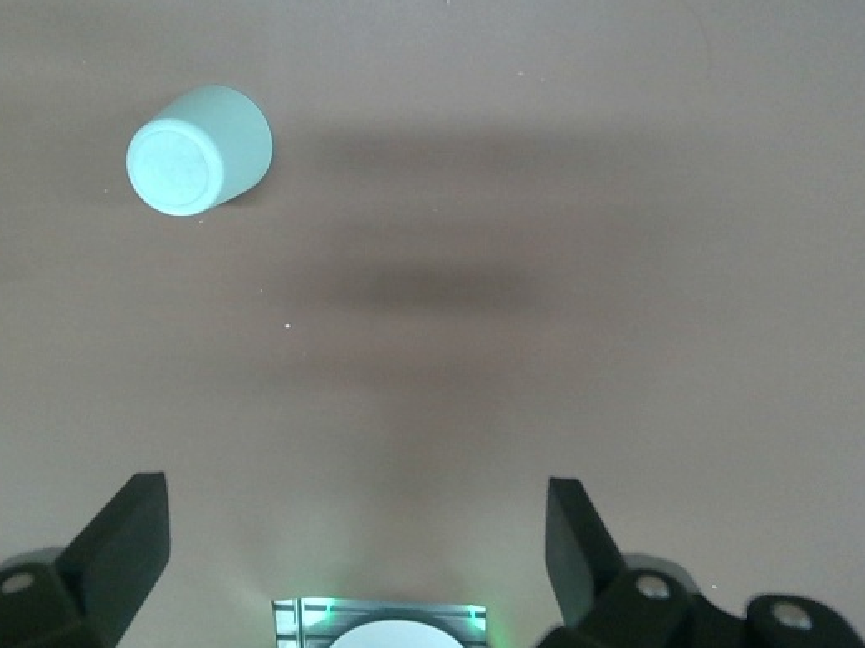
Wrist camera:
TCP correction for the light blue cup at <205, 148>	9.9 centimeters left and 9.8 centimeters up.
gripper advance to level with the light blue cup at <205, 148>	20.7 centimeters.
